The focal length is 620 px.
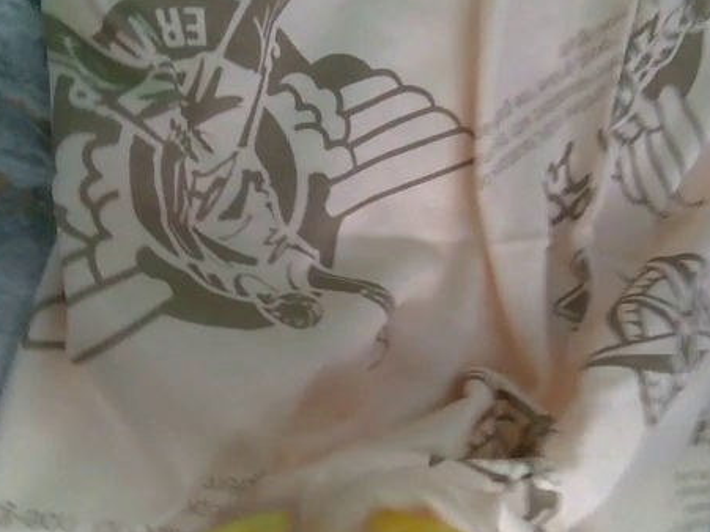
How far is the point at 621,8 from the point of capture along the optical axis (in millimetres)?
249

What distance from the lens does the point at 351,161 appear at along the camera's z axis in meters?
0.182

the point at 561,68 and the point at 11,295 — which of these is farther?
the point at 561,68

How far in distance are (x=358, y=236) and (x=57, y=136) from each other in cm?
8.6

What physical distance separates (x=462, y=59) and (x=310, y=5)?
5.7 cm

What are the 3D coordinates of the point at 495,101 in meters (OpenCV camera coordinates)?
(0.046, -0.054, 0.213)

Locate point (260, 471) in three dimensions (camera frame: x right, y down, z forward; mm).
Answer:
(-23, 50, 147)

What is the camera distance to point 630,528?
25.8 cm

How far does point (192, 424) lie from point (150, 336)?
22mm

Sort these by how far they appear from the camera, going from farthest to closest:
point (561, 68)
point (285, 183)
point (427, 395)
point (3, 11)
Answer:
point (561, 68), point (427, 395), point (285, 183), point (3, 11)

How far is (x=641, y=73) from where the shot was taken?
25.4cm

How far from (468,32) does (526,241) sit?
0.072 m

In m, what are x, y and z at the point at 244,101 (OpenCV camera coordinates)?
(-0.029, -0.042, 0.162)

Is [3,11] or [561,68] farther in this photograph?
[561,68]

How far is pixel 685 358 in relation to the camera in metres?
0.212

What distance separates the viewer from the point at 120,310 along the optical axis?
132 millimetres

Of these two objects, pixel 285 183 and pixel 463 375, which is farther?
pixel 463 375

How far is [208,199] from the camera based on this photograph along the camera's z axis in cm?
15.7

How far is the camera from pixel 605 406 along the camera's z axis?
189 millimetres

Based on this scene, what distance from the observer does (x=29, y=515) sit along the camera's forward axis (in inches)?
5.14

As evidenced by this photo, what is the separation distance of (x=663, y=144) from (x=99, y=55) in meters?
0.220

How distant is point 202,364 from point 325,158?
0.230ft

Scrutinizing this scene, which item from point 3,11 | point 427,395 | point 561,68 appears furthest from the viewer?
point 561,68
